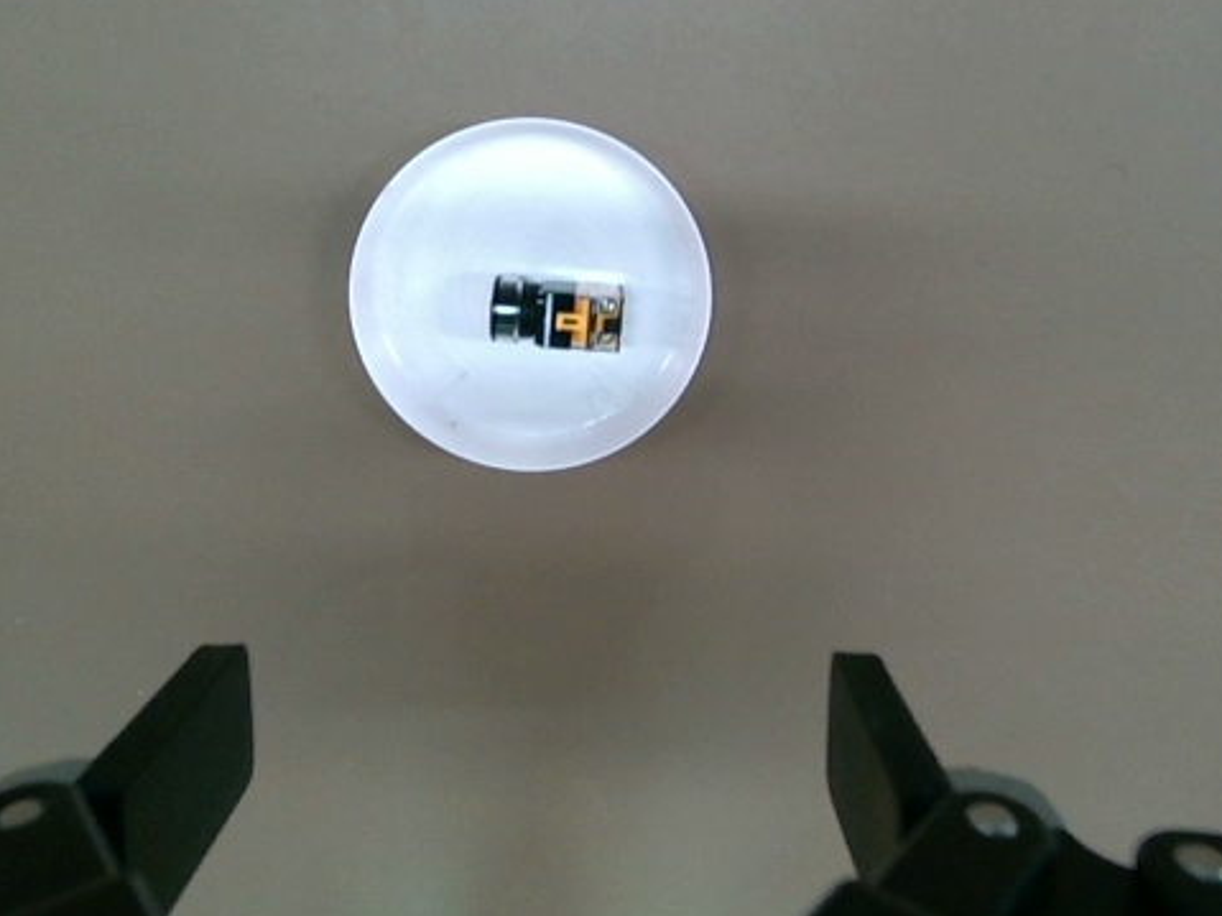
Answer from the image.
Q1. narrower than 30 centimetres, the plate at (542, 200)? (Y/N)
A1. Y

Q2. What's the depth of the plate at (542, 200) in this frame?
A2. Looks like 0.505 metres.

